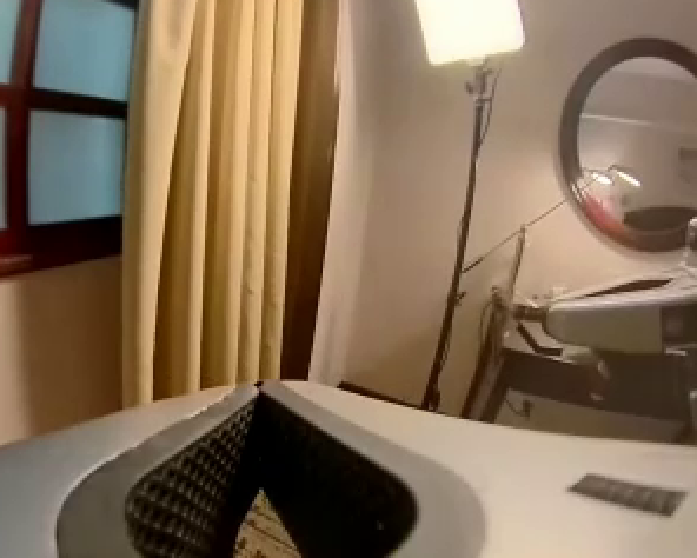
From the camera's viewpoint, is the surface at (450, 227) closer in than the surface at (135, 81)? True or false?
false
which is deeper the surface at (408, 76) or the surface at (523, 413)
the surface at (523, 413)
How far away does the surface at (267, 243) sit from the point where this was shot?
0.93 meters
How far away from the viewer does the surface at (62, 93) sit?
0.46 meters
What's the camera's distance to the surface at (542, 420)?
1.52 meters
